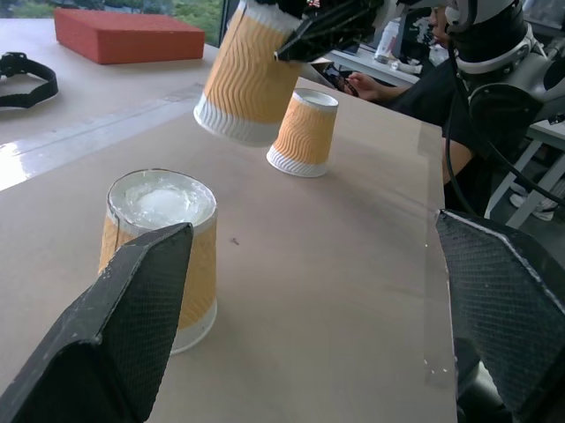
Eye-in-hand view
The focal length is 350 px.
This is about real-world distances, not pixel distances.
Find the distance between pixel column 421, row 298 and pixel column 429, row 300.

Straight line: 0.007 m.

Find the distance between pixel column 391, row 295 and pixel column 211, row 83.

Straight line: 0.221 m.

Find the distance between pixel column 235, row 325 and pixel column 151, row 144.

Straight line: 0.245 m.

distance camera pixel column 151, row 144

Looks like 0.377 m.

